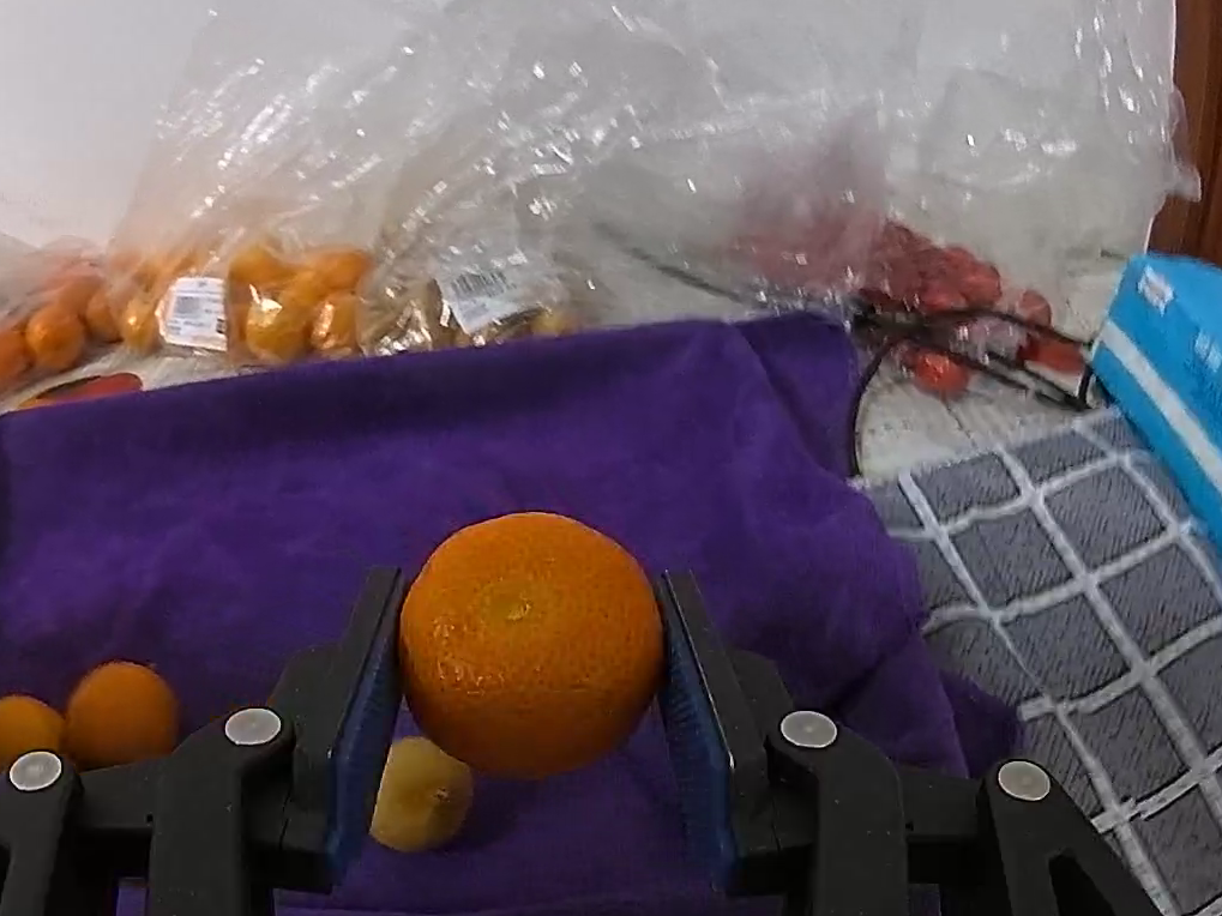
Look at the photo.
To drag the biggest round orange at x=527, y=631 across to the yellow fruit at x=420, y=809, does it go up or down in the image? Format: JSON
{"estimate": "down"}

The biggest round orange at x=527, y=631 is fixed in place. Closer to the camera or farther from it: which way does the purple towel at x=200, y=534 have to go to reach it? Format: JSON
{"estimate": "closer"}

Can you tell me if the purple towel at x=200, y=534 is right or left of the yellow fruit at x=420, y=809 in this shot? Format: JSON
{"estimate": "left"}

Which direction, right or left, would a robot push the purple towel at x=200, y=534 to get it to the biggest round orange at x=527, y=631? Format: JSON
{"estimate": "right"}

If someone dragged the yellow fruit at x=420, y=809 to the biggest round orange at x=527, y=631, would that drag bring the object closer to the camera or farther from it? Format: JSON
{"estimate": "closer"}

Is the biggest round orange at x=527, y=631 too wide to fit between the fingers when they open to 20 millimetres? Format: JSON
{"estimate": true}

